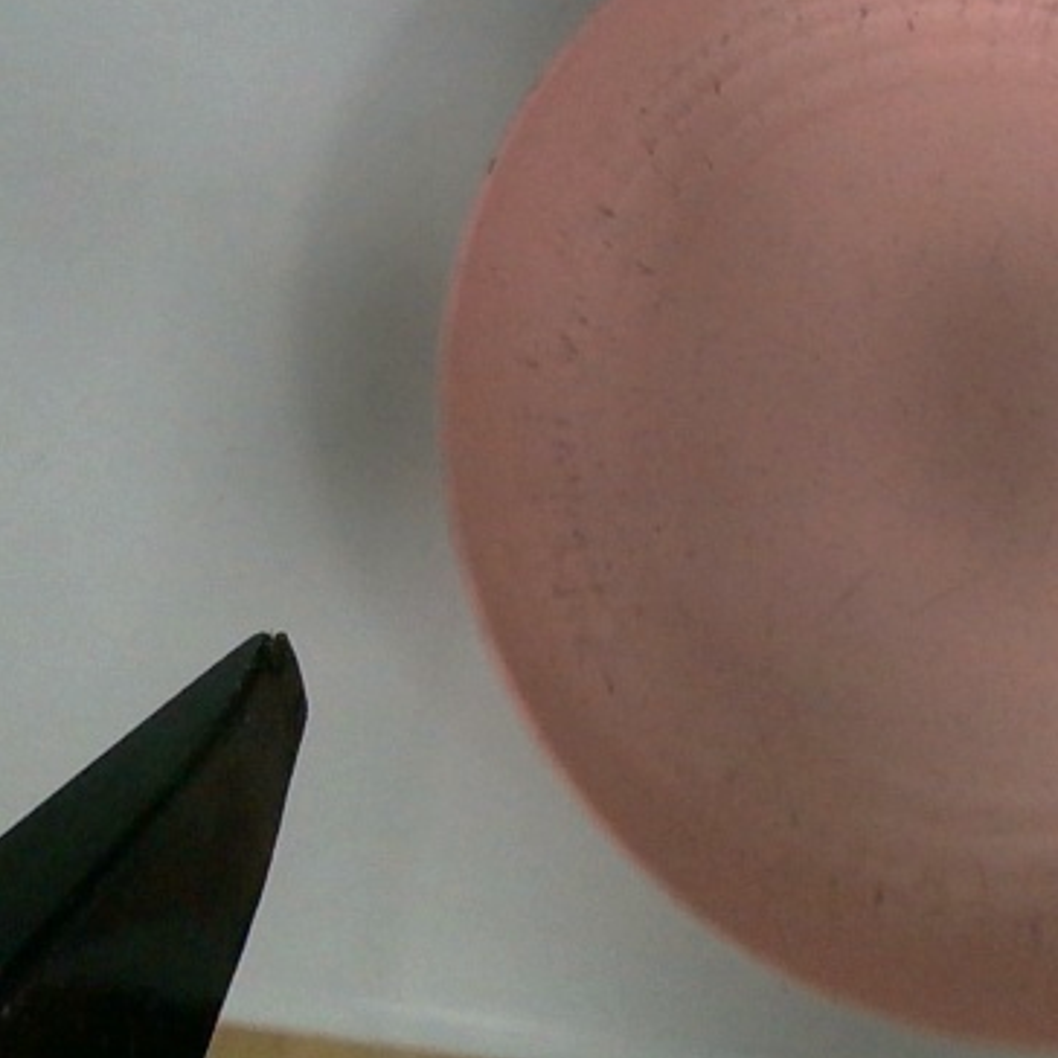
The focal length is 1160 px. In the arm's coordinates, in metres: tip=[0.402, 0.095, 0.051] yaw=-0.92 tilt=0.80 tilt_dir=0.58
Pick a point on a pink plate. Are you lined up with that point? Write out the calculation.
Pink plate: pixel (1027, 414)
Spot straight below the gripper: (637, 683)
Gap right in the picture ≈ 0.076 m
Gap up in the picture ≈ 0.052 m
Picture right, in the arm's axes = (cos(yaw), sin(yaw)) = (cos(-0.92), sin(-0.92)) = (0.606, -0.796)
Picture up, in the arm's axes = (-sin(yaw), cos(yaw)) = (0.796, 0.606)
Move = gap right × picture right + gap up × picture up = 0.076 × (0.606, -0.796) + 0.052 × (0.796, 0.606) = (0.087, -0.029) m
New position = tip + move = (0.402, 0.095) + (0.087, -0.029) = (0.489, 0.066) m
Distance to move = √(0.087² + (-0.029)²) = 0.092 m
Lined up (within 0.02 m)? 0.092 ≥ 0.02, so no
